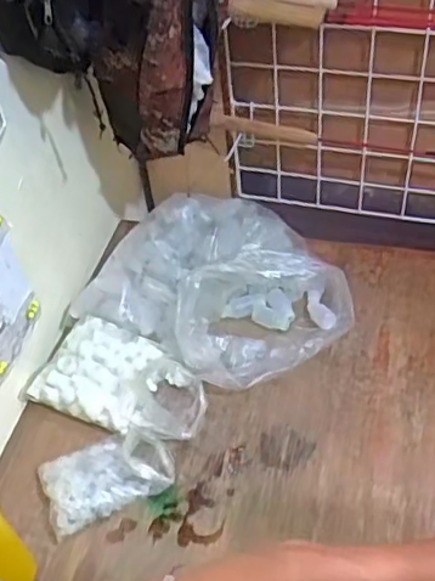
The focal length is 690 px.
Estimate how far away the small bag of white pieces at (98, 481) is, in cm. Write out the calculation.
Edges: (48, 502), (171, 453)
True span ≈ 14.0 cm
Span in pixels = √((171 - 48)² + (502 - 453)²) = 132 px
Depth = focal length × true span / span in pixels = 690 × 14.0 / 132 = 73.2 cm
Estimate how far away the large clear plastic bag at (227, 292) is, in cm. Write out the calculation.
Edges: (121, 239), (333, 342)
True span ≈ 29.6 cm
Span in pixels = √((333 - 121)² + (342 - 239)²) = 236 px
Depth = focal length × true span / span in pixels = 690 × 29.6 / 236 = 86.5 cm
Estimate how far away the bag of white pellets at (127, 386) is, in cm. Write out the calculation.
Edges: (53, 354), (204, 414)
True span ≈ 18.8 cm
Span in pixels = √((204 - 53)² + (414 - 354)²) = 162 px
Depth = focal length × true span / span in pixels = 690 × 18.8 / 162 = 80.1 cm
